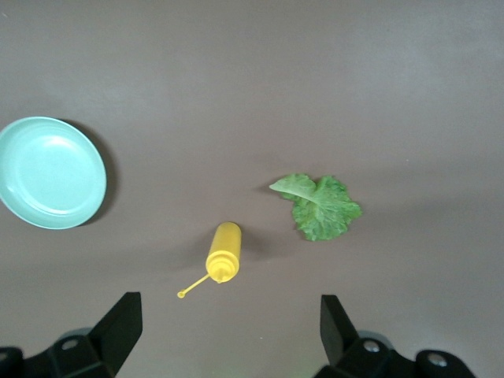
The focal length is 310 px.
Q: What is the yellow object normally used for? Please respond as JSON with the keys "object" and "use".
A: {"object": "squeeze bottle", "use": "dispensing condiments or sauces"}
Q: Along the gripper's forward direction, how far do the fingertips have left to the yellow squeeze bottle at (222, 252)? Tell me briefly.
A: 27 cm in the pointing direction.
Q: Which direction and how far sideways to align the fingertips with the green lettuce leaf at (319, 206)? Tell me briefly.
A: About 13 cm right, I think.
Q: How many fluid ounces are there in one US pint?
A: 16 US fluid ounces
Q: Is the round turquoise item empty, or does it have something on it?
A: It is empty.
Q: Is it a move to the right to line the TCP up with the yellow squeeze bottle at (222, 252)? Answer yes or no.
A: No.
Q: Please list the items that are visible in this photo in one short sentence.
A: A turquoise plate, a yellow squeeze bottle, a green leaf and two black gripper parts are visible on a grey-brown surface.
